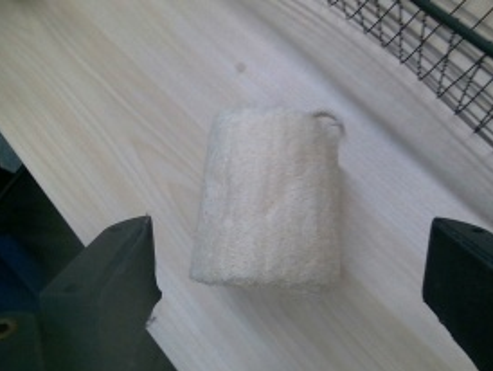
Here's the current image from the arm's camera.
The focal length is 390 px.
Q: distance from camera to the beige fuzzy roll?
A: approximately 151 mm
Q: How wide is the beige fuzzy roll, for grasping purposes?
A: approximately 60 mm
